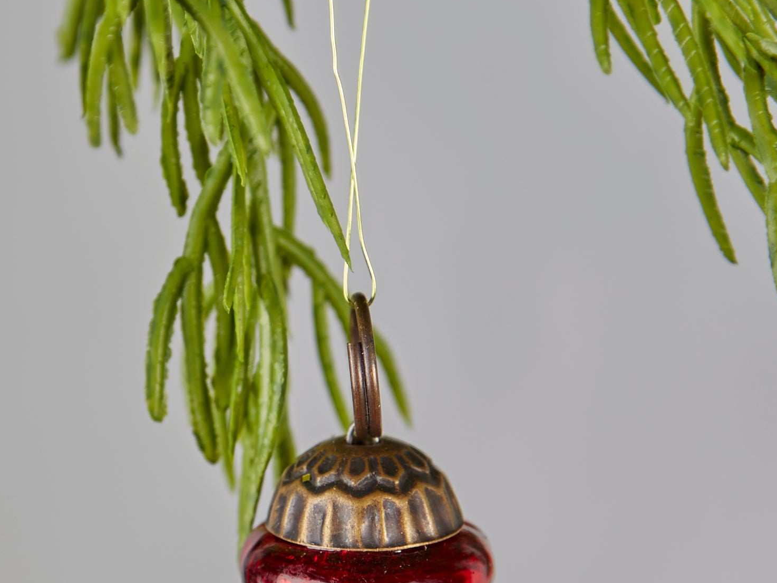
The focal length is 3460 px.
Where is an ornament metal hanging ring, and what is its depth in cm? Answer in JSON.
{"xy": [363, 370], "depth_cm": 28.5}
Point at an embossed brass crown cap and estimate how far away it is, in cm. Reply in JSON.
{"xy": [363, 475], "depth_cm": 27.6}
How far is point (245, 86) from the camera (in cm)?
26.0
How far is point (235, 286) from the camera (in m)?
0.275
